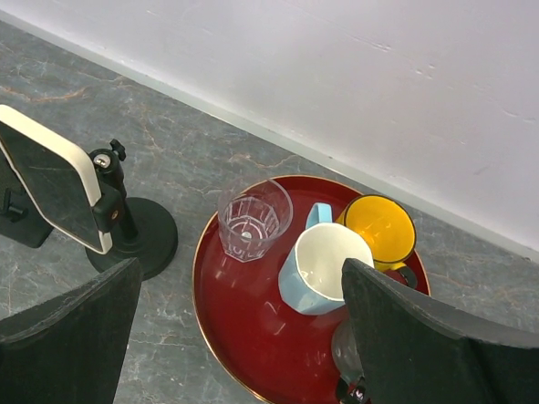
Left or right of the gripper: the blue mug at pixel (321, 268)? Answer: right
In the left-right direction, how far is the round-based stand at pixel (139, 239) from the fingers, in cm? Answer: left 12.7
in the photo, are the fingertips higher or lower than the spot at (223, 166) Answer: lower
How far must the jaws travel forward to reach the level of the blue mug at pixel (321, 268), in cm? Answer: 15.4
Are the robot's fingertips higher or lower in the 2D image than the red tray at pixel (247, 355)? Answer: higher
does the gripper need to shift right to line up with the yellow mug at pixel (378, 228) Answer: yes
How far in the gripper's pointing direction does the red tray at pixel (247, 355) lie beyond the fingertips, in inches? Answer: 2.6
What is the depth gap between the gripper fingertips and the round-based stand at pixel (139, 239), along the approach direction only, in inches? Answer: 7.2
